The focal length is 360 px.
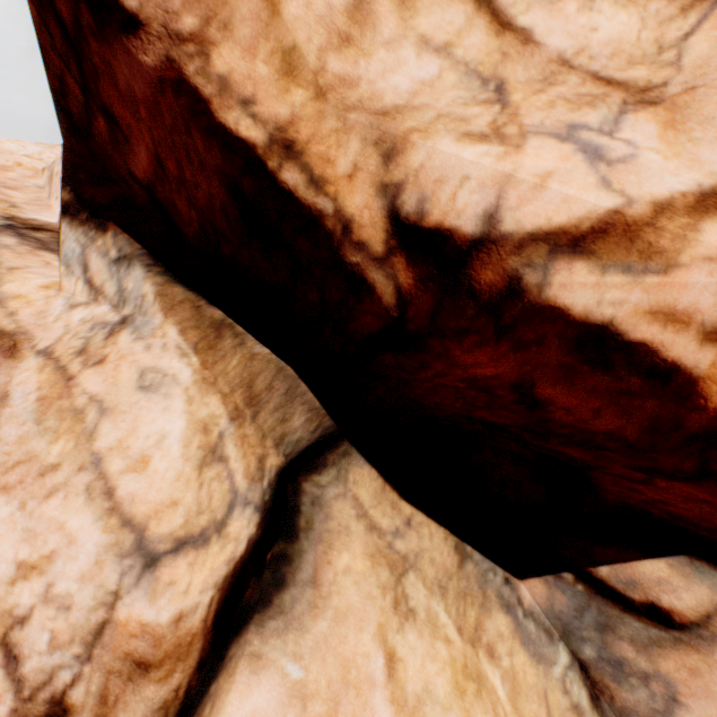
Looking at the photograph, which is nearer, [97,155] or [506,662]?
[506,662]

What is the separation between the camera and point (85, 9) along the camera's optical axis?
2.77 m

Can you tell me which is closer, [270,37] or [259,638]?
[270,37]

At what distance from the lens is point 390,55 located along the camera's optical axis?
306 centimetres

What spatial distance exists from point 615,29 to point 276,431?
528 centimetres

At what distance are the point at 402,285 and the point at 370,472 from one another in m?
2.63

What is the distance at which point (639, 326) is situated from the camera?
2570 mm

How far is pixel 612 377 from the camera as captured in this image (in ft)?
8.97

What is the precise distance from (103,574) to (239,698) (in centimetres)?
155

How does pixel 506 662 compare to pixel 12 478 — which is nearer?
pixel 12 478

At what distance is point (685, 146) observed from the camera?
2787 millimetres

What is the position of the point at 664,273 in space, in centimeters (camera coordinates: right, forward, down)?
(206, 243, -57)

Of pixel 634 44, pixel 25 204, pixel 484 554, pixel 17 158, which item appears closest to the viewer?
pixel 634 44

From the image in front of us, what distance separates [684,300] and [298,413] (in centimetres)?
362

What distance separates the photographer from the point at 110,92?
10.6 ft

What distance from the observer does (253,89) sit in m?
2.90

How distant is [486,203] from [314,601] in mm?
3914

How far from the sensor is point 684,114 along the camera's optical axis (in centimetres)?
300

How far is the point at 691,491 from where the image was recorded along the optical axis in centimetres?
297

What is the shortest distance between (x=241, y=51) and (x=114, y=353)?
290 cm

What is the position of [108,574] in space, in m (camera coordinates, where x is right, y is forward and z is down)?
(-1.82, 2.64, 1.57)

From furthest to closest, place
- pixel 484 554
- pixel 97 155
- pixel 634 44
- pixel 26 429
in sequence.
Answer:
pixel 484 554
pixel 97 155
pixel 634 44
pixel 26 429

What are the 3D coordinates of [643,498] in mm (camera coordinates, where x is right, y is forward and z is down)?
(2762, 3509, 1358)
